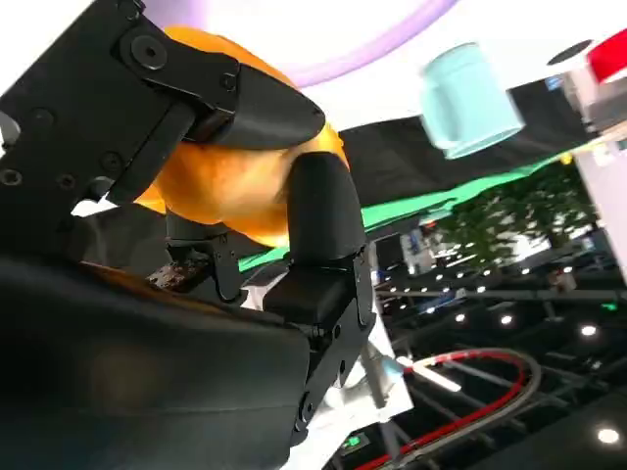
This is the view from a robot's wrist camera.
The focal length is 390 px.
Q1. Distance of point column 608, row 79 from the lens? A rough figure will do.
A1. 54 centimetres

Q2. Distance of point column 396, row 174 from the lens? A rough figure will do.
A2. 87 centimetres

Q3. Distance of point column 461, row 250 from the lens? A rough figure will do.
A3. 425 centimetres

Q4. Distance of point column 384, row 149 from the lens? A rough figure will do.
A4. 87 centimetres

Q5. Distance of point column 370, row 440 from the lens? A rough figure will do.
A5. 396 centimetres

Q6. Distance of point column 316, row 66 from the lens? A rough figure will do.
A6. 28 centimetres

